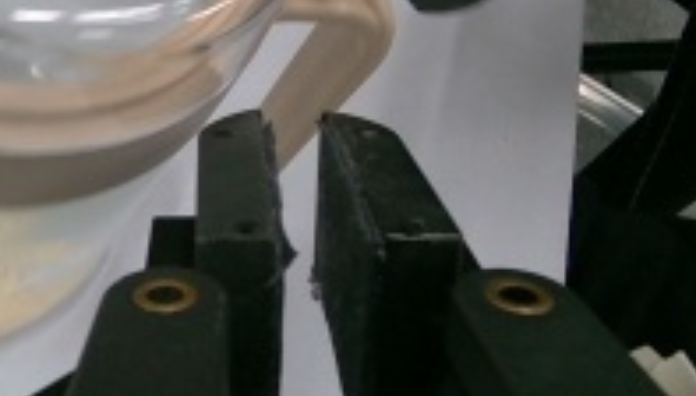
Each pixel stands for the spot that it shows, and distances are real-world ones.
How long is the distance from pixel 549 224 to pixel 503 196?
18mm

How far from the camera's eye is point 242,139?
10.1 centimetres

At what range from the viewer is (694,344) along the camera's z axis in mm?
341

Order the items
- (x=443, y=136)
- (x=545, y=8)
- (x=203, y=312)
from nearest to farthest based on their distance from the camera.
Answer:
(x=203, y=312) → (x=443, y=136) → (x=545, y=8)

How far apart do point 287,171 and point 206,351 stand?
0.15m

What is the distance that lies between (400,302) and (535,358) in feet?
0.05

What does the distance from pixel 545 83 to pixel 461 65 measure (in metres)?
0.04

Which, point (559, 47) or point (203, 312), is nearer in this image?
point (203, 312)

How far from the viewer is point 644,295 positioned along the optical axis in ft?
1.14

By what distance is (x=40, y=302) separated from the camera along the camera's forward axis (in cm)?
15.8

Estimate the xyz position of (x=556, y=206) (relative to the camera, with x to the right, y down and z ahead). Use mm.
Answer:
(66, 2, 263)

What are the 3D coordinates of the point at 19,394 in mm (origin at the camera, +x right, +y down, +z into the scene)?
(-69, 41, 153)

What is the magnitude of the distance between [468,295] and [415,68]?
187 mm

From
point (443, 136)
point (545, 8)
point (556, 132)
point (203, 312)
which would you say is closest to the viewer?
point (203, 312)

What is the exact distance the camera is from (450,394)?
0.256ft

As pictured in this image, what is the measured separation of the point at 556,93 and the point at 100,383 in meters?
0.25

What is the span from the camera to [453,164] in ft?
0.81

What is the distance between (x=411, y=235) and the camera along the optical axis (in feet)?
0.25

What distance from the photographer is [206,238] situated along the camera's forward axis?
78 mm

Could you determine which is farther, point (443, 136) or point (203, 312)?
point (443, 136)

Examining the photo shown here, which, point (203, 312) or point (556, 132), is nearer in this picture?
point (203, 312)

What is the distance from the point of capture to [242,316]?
0.258ft

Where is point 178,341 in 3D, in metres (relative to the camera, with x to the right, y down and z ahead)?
(-0.015, 0.012, 0.066)
